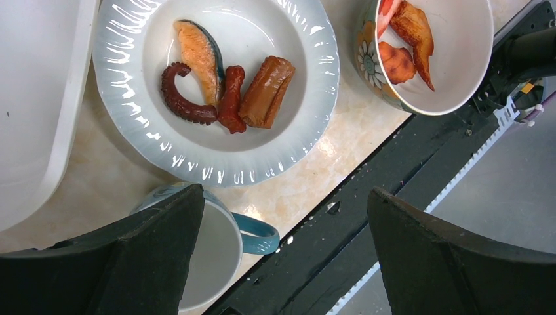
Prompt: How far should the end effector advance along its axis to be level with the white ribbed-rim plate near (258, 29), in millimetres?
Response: Approx. 193 millimetres.

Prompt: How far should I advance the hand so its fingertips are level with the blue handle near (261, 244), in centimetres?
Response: The blue handle near (261, 244) is 0.9 centimetres ahead.

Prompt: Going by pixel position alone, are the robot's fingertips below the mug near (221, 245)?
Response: No.

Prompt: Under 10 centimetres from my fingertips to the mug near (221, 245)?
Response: yes

